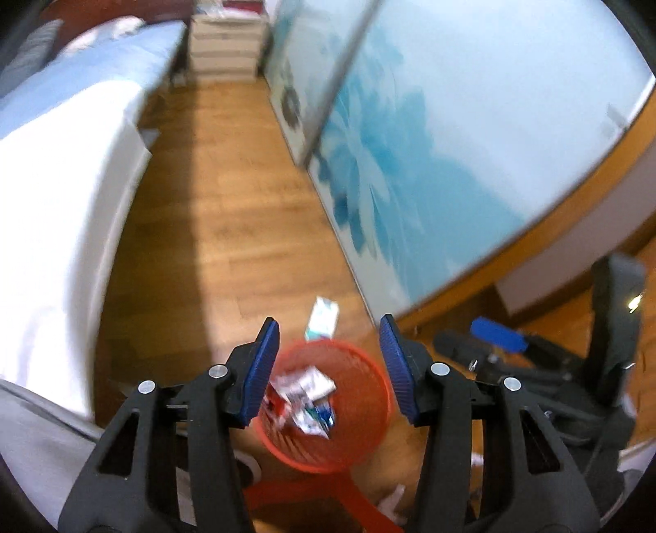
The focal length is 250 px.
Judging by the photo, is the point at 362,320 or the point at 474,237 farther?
the point at 362,320

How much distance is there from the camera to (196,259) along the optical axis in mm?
706

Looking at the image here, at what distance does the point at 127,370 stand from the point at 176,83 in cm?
170.0

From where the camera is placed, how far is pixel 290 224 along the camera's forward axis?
893 millimetres

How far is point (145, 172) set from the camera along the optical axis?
77.4 cm

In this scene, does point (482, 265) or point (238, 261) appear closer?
point (482, 265)

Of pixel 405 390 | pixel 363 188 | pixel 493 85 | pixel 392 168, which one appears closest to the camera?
pixel 405 390

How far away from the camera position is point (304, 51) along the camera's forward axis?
842 mm

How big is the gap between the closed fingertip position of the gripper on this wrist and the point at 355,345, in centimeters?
66.6

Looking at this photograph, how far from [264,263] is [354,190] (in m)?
0.37

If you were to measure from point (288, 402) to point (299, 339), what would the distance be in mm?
215

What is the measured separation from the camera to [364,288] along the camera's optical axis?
0.83m

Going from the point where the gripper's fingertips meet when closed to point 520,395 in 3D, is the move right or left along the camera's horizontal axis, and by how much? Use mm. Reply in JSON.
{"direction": "right", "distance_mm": 61}

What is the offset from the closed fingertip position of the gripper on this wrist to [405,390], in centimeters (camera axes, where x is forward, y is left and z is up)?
(-5.4, -2.7, -0.9)

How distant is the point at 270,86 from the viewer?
1.28 metres

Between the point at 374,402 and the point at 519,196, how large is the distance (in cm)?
51.9

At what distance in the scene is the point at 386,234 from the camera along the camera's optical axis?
0.69 m

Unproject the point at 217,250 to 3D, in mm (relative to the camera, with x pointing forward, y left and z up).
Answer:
(748, 349, 45)

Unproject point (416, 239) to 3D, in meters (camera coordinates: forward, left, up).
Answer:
(0.592, -0.216, 0.061)

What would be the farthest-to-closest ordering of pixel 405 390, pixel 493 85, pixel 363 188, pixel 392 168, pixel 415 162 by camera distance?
pixel 363 188 > pixel 392 168 > pixel 415 162 > pixel 493 85 > pixel 405 390

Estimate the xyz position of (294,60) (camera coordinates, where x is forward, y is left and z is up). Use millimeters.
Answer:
(940, 166, 999)

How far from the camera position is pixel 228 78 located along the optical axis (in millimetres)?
1308

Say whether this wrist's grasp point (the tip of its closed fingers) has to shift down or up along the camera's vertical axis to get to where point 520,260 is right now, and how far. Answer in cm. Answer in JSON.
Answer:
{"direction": "up", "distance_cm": 4.1}

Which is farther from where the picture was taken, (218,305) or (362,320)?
(362,320)

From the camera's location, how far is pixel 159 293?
24.16 inches

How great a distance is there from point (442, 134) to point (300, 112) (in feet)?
2.37

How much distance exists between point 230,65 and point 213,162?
3.202ft
